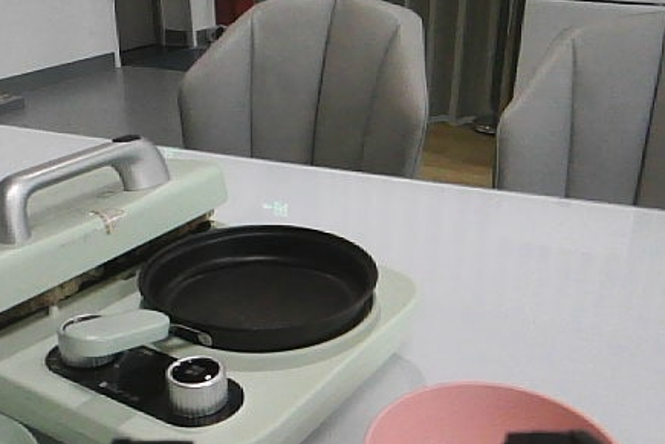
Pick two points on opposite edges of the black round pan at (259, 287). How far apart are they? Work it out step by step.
Physical size ≈ 15.5 cm
Edges: (139, 288), (373, 288)
Apparent size = 373 - 139 = 234 px
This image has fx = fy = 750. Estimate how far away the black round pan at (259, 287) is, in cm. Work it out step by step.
Depth = focal length × physical size / apparent size = 750 × 15.5 / 234 = 49.7 cm
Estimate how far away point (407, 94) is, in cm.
125.8
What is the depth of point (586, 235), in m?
0.792
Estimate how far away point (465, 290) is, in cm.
67.4
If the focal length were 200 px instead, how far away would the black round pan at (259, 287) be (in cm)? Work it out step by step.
Depth = focal length × physical size / apparent size = 200 × 15.5 / 234 = 13.2 cm
